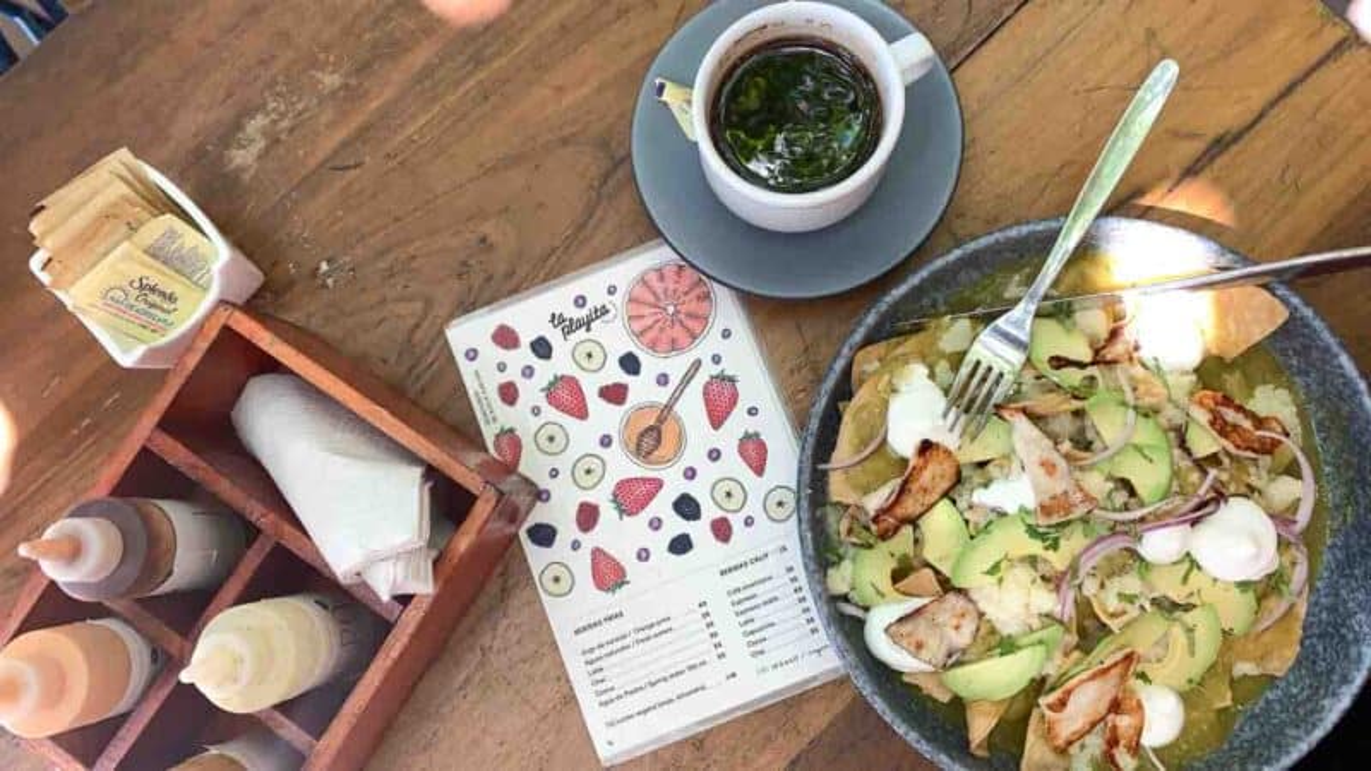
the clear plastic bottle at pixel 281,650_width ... 4 cm.
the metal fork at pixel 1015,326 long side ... 20 cm.
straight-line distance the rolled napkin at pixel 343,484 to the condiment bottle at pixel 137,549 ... 10 cm.
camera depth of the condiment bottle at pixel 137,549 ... 85 cm.
